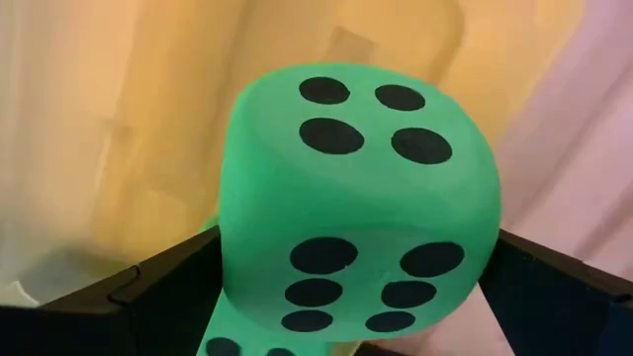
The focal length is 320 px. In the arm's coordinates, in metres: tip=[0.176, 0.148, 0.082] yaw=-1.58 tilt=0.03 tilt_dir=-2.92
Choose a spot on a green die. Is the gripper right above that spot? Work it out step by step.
Green die: at (357, 198)
Going straight down, the gripper lands at: (348, 236)
Gap right in the image ≈ -0.001 m
Gap up in the image ≈ 0.027 m
Image right, in the arm's axes = (cos(yaw), sin(yaw)) = (cos(-1.58), sin(-1.58)) = (-0.009, -1.000)
Image up, in the arm's axes = (-sin(yaw), cos(yaw)) = (1.000, -0.009)
Move = gap right × image right + gap up × image up = -0.001 × (-0.009, -1.000) + 0.027 × (1.000, -0.009) = (0.027, 0.001) m
New position = tip + move = (0.176, 0.148) + (0.027, 0.001) = (0.203, 0.149) m
Distance to move = √(0.027² + 0.001²) = 0.027 m
Lined up (within 0.02 m)? 0.027 ≥ 0.02, so no
